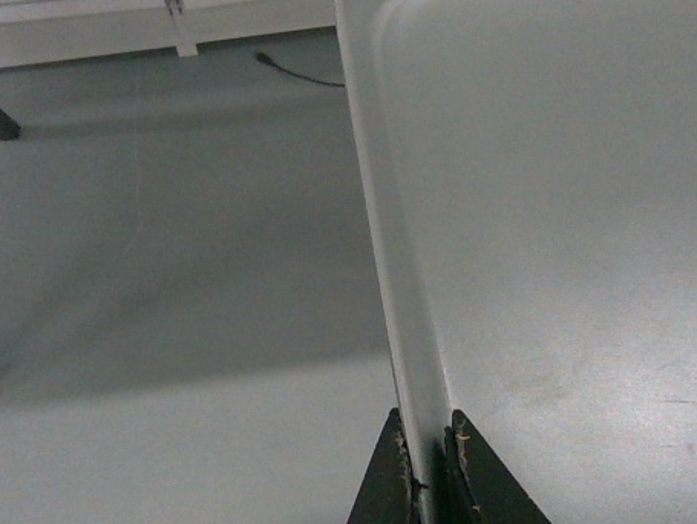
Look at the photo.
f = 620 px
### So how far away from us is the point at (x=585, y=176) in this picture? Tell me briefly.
About 5.1 in.

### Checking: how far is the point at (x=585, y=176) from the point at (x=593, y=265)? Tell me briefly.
~0.8 in

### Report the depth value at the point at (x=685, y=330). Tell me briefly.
About 4.3 in.

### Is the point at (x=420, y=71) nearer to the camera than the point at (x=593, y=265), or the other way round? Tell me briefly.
Looks like the point at (x=593, y=265).

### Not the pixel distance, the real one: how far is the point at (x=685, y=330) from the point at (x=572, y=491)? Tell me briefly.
About 1.5 in.

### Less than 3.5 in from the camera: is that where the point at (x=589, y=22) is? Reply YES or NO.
NO

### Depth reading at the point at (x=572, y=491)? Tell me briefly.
Depth: 3.8 in.

